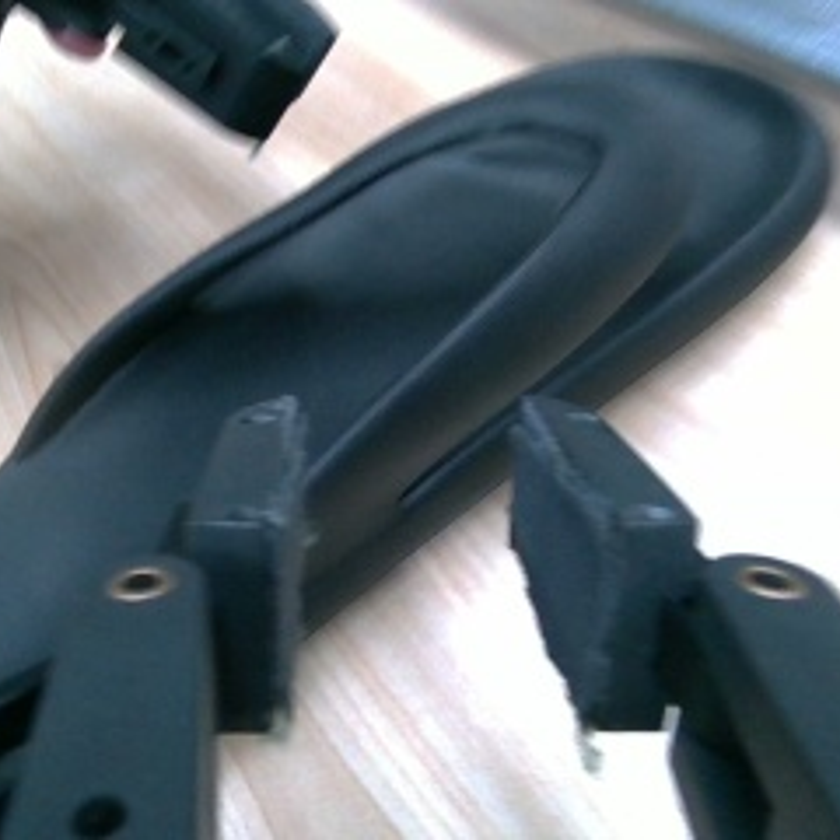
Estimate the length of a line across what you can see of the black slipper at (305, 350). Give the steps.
Physical size ≈ 8.4 cm
Edge pixels: (221, 241), (440, 527)
Apparent size = √((440 - 221)² + (527 - 241)²) = 360 px
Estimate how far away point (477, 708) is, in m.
0.16
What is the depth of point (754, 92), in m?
0.21
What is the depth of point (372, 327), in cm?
18.6
